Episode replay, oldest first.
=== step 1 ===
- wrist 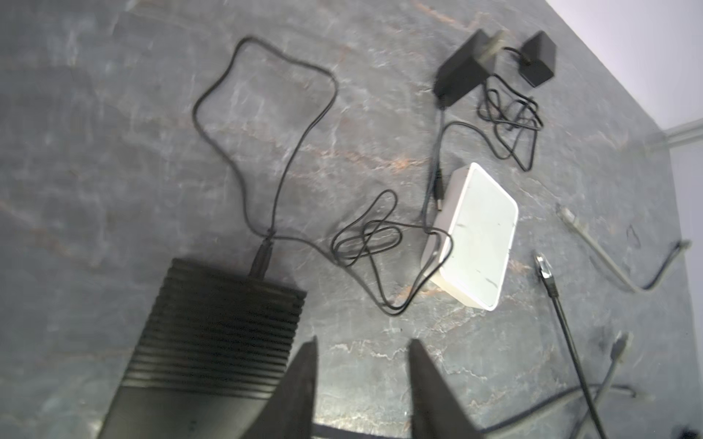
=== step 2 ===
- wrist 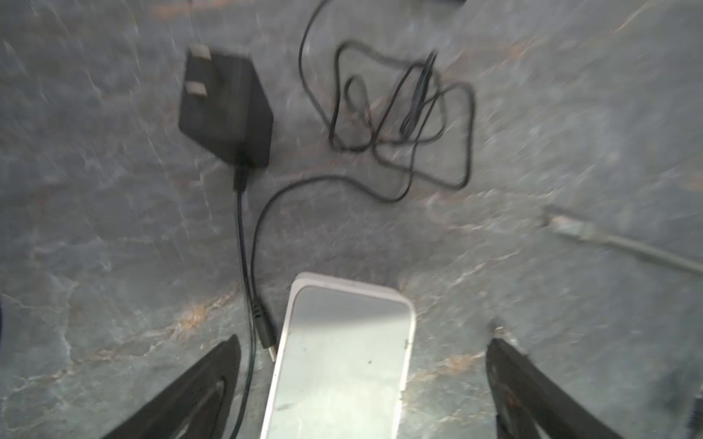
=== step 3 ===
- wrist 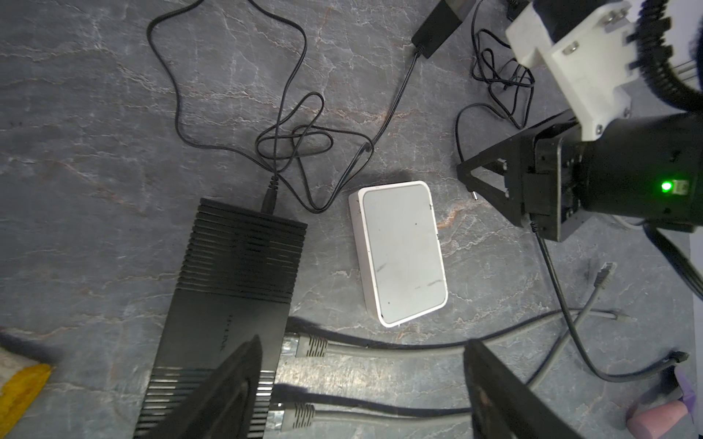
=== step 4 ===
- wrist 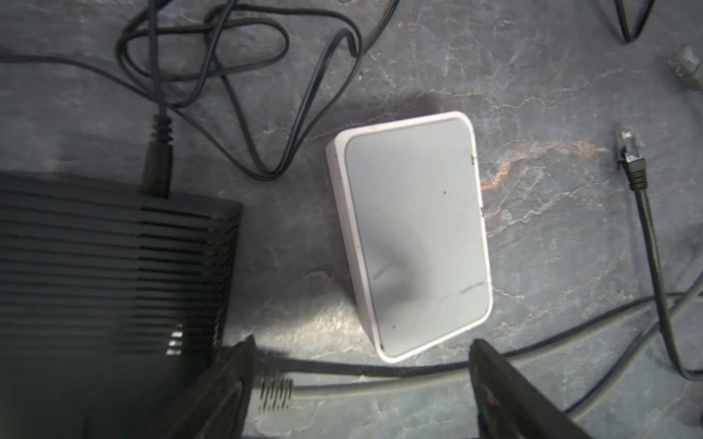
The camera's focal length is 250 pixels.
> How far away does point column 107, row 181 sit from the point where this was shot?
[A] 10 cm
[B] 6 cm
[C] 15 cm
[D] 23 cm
A
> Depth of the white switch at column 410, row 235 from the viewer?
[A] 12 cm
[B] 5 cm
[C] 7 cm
A
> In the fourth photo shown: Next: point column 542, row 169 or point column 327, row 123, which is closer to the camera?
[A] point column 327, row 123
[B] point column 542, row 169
A
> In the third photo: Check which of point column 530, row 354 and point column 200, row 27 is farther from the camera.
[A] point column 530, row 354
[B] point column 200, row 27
A
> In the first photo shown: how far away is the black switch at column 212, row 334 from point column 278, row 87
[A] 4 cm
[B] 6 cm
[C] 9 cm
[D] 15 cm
D
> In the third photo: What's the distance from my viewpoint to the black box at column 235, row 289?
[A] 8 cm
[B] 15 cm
B
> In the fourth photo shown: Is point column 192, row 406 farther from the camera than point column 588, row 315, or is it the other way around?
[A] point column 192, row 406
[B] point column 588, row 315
B
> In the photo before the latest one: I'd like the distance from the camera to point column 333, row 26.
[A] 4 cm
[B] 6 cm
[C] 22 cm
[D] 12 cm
C
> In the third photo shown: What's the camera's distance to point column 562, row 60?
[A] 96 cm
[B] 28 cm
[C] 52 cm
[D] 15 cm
D
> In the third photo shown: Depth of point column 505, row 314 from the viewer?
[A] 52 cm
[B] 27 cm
B
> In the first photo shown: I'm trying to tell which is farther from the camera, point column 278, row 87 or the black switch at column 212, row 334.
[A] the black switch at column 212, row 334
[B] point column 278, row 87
B
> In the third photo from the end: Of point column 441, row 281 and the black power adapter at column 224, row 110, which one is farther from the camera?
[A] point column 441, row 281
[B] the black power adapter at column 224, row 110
A
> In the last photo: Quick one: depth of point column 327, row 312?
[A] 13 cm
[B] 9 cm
A
